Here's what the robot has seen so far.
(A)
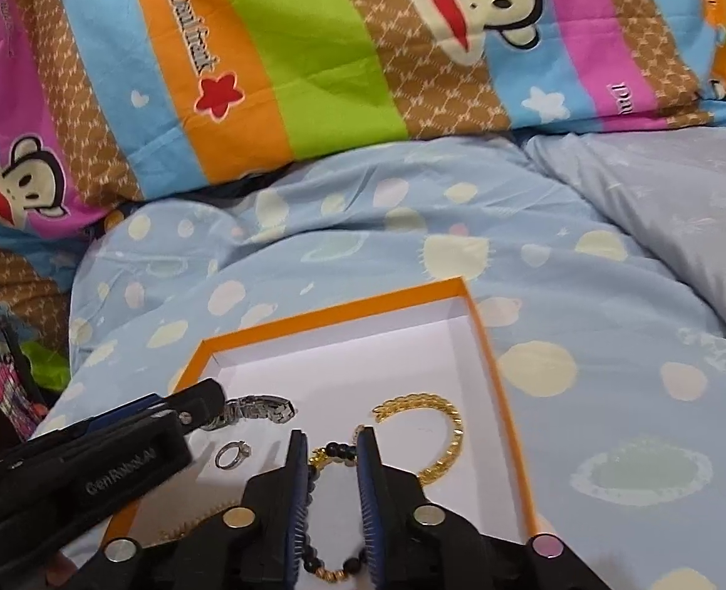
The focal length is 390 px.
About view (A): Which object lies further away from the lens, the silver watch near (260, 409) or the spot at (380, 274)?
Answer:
the spot at (380, 274)
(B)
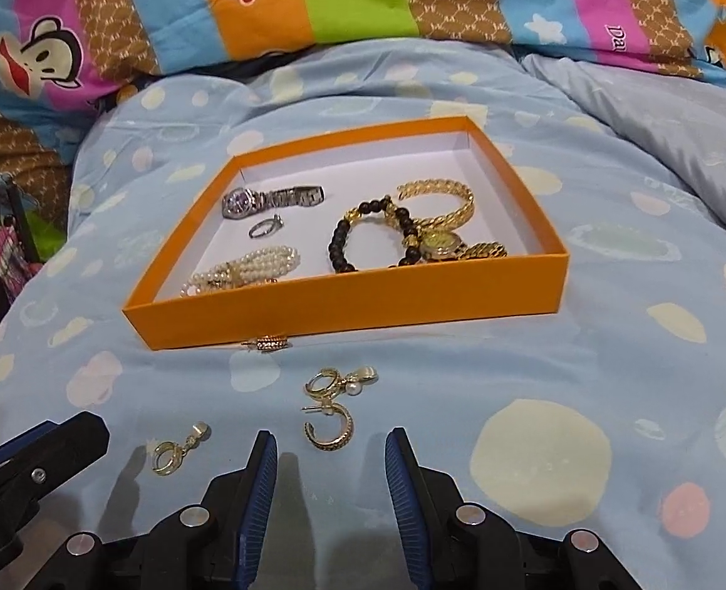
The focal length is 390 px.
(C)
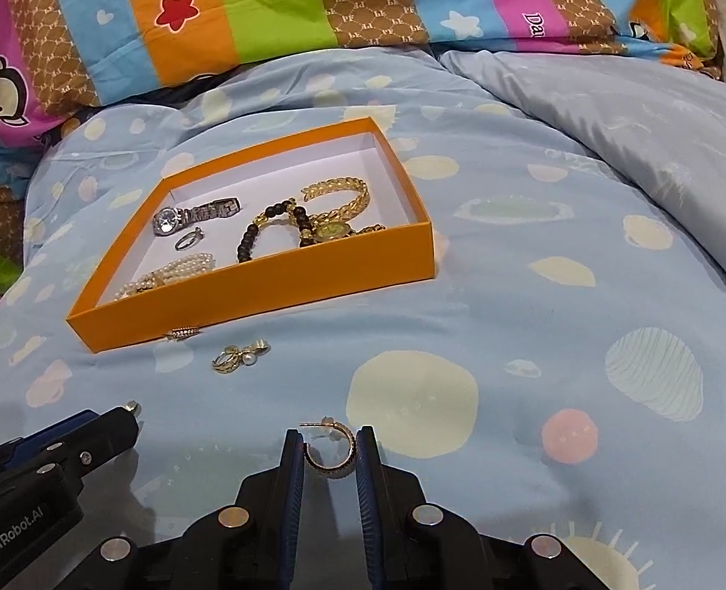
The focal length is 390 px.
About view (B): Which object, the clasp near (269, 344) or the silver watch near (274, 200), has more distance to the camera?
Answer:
the silver watch
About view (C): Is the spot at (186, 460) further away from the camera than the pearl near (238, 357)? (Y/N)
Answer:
N
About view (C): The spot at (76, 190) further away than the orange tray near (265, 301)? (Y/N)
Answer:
Y
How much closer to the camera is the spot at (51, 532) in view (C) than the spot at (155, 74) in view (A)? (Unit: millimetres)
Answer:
371 mm
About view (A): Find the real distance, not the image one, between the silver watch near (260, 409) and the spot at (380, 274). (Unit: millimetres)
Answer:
165 mm
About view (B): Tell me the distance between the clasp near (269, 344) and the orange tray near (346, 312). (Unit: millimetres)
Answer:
39 mm
